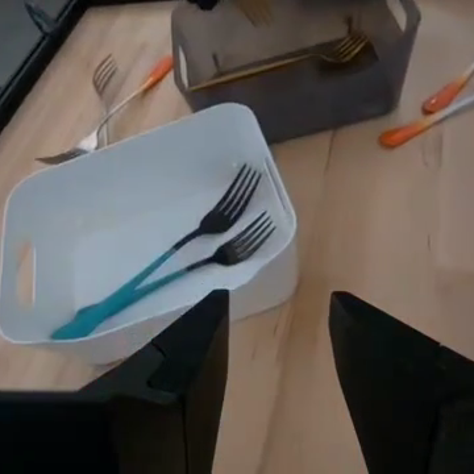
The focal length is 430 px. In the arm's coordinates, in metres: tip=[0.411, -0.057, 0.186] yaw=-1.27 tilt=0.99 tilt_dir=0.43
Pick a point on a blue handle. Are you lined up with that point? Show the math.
Blue handle: pixel (91, 315)
Spot straight below the gripper: (323, 450)
Error right in the picture ~ -0.157 m
Error up in the picture ~ 0.088 m
Picture right, in the arm's axes = (cos(yaw), sin(yaw)) = (cos(-1.27), sin(-1.27)) = (0.296, -0.955)
Picture up, in the arm's axes = (-sin(yaw), cos(yaw)) = (0.955, 0.296)
Move = error right * picture right + error up * picture up = -0.157 * (0.296, -0.955) + 0.088 * (0.955, 0.296) = (0.038, 0.176) m
New position = tip + move = (0.411, -0.057) + (0.038, 0.176) = (0.449, 0.119) m
Distance to move = sqrt(0.038**2 + 0.176**2) = 0.180 m
Lined up (within 0.02 m)? 0.180 >= 0.02, so no
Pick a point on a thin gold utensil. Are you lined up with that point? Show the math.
Thin gold utensil: pixel (352, 44)
Spot straight below the gripper: (323, 450)
Error right in the picture ~ 0.067 m
Error up in the picture ~ 0.358 m
Picture right, in the arm's axes = (cos(yaw), sin(yaw)) = (cos(-1.27), sin(-1.27)) = (0.296, -0.955)
Picture up, in the arm's axes = (-sin(yaw), cos(yaw)) = (0.955, 0.296)
Move = error right * picture right + error up * picture up = 0.067 * (0.296, -0.955) + 0.358 * (0.955, 0.296) = (0.362, 0.042) m
New position = tip + move = (0.411, -0.057) + (0.362, 0.042) = (0.773, -0.015) m
Distance to move = sqrt(0.362**2 + 0.042**2) = 0.364 m
Lined up (within 0.02 m)? 0.364 >= 0.02, so no
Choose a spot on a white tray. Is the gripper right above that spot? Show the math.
White tray: pixel (105, 208)
Spot straight below the gripper: (323, 450)
Error right in the picture ~ -0.163 m
Error up in the picture ~ 0.187 m
Picture right, in the arm's axes = (cos(yaw), sin(yaw)) = (cos(-1.27), sin(-1.27)) = (0.296, -0.955)
Picture up, in the arm's axes = (-sin(yaw), cos(yaw)) = (0.955, 0.296)
Move = error right * picture right + error up * picture up = -0.163 * (0.296, -0.955) + 0.187 * (0.955, 0.296) = (0.130, 0.211) m
New position = tip + move = (0.411, -0.057) + (0.130, 0.211) = (0.541, 0.154) m
Distance to move = sqrt(0.130**2 + 0.211**2) = 0.248 m
Lined up (within 0.02 m)? 0.248 >= 0.02, so no
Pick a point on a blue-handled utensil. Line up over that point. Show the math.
Blue-handled utensil: pixel (240, 248)
Spot straight below the gripper: (323, 450)
Error right in the picture ~ -0.050 m
Error up in the picture ~ 0.144 m
Picture right, in the arm's axes = (cos(yaw), sin(yaw)) = (cos(-1.27), sin(-1.27)) = (0.296, -0.955)
Picture up, in the arm's axes = (-sin(yaw), cos(yaw)) = (0.955, 0.296)
Move = error right * picture right + error up * picture up = -0.050 * (0.296, -0.955) + 0.144 * (0.955, 0.296) = (0.123, 0.090) m
New position = tip + move = (0.411, -0.057) + (0.123, 0.090) = (0.534, 0.033) m
Distance to move = sqrt(0.123**2 + 0.090**2) = 0.152 m
Lined up to begin with (within 0.02 m)? 0.152 >= 0.02, so no
